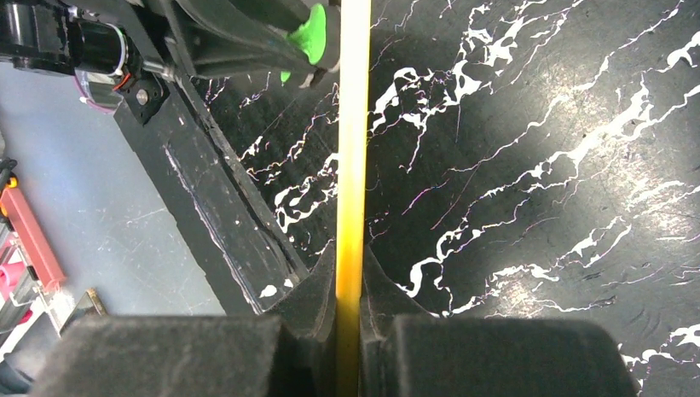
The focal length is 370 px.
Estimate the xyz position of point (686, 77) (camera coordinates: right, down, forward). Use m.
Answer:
(0.219, -0.079, 0.237)

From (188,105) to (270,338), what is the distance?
1.575ft

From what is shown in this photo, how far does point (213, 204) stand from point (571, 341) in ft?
1.536

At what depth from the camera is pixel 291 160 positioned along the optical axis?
1.293 feet

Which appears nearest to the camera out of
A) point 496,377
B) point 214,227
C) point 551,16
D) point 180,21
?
point 496,377

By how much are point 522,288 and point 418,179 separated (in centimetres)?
12.6

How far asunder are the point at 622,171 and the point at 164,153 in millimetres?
498

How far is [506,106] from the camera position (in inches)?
11.38

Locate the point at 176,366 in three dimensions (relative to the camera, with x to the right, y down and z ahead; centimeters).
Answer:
(-1.5, 1.5, 3.2)

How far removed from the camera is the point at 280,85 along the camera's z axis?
38.7 centimetres

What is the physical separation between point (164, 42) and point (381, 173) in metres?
0.206

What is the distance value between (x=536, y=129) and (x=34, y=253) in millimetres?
838

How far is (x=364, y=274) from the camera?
106 millimetres

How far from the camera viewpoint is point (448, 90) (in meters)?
0.308

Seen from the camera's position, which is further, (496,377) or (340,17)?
(340,17)

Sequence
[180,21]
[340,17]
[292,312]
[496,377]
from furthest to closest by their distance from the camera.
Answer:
[340,17] > [180,21] > [292,312] > [496,377]

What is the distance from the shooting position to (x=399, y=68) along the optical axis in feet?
1.065

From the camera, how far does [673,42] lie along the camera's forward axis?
0.237 m

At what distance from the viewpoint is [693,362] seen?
0.255 metres

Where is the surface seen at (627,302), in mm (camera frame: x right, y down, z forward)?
(206, 77, 269)

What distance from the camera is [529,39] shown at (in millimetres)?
275

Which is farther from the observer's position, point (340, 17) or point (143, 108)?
point (143, 108)

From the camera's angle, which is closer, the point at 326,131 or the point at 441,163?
the point at 441,163
